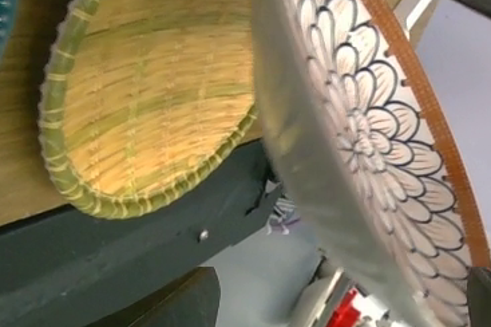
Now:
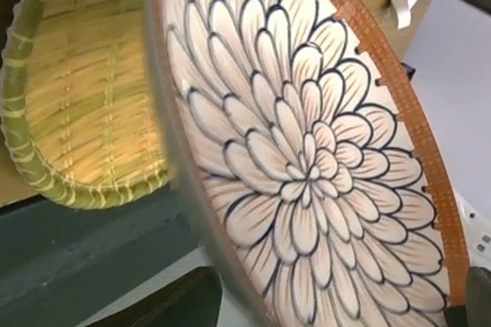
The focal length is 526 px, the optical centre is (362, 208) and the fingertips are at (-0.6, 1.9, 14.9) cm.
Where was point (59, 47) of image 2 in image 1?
[94, 64]
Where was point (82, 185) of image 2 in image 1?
[106, 196]
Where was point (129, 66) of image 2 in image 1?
[151, 82]
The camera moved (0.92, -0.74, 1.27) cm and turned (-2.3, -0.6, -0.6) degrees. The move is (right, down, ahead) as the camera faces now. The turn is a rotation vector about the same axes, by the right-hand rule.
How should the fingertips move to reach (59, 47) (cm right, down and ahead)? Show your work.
In image 1: (94, 64)
Lens distortion: small
With the camera's turn undone = (94, 64) rotated by (2.3, 0.6, 0.6) degrees = (99, 39)
Disparity in x = 99 - 59 = 40 px
Pixels from centre = 99 - 362 = -263 px
Depth = (focal length * move right - pixels from centre * move ahead) / disparity = (526 * 0.92 - (-263) * 1.27) / 40 = (483.92 - (-334.01)) / 40 = 817.93 / 40 = 20.4 cm
Right of the camera ≈ -11.9 cm
Down from the camera ≈ -6.3 cm
From the fingertips = (right, down, depth) - fingertips = (-11.9, -6.3, 20.4) - (-0.6, 1.9, 14.9) = (-11.3, -8.2, 5.5) cm
Is that point where the fingertips would close? no
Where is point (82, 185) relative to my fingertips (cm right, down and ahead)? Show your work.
In image 1: (106, 196)
Lens distortion: small
With the camera's turn undone = (106, 196) rotated by (2.3, 0.6, 0.6) degrees = (113, 172)
Disparity in x = 113 - 82 = 31 px
Pixels from centre = 113 - 362 = -249 px
Depth = (focal length * move right - pixels from centre * move ahead) / disparity = (526 * 0.92 - (-249) * 1.27) / 31 = (483.92 - (-316.23)) / 31 = 800.15 / 31 = 25.8 cm
Right of the camera ≈ -13.9 cm
Down from the camera ≈ -1.2 cm
From the fingertips = (right, down, depth) - fingertips = (-13.9, -1.2, 25.8) - (-0.6, 1.9, 14.9) = (-13.3, -3.1, 10.9) cm
Is that point where the fingertips would close? no
